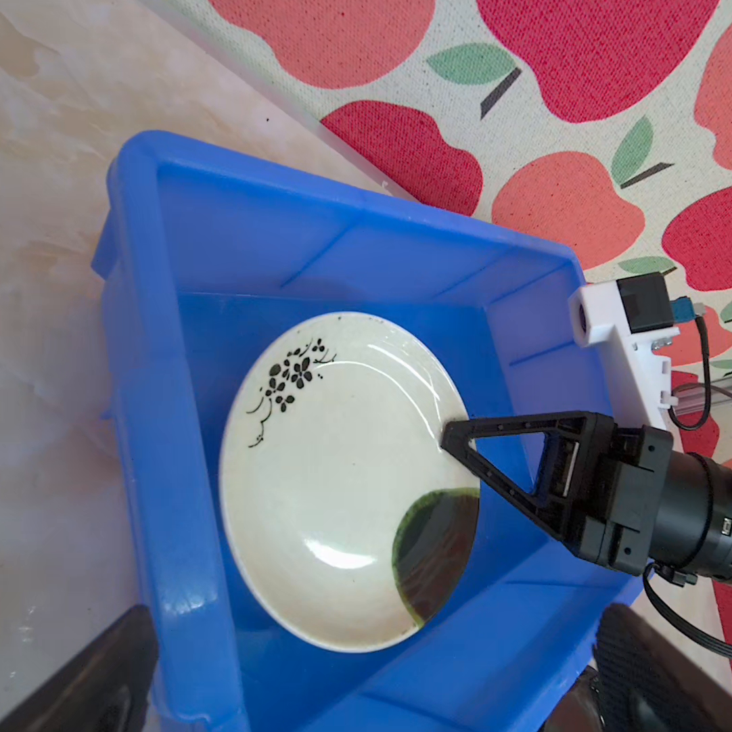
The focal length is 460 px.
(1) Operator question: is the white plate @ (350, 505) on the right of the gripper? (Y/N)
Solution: N.
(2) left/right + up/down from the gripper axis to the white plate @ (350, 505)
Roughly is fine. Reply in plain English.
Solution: Aligning the claw with the white plate @ (350, 505) in the gripper frame takes 1 cm to the left and 8 cm down.
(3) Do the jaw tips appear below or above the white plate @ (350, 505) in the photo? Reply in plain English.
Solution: In the photo, the jaw tips are below the white plate @ (350, 505).
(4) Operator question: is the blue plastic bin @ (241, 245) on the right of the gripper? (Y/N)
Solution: N.
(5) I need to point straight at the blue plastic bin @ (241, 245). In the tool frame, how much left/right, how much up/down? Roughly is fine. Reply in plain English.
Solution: Move the gripper 6 cm to the left and 4 cm up.
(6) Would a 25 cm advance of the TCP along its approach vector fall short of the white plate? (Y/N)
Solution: N.
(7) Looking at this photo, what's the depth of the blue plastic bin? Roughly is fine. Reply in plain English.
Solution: About 22 cm.
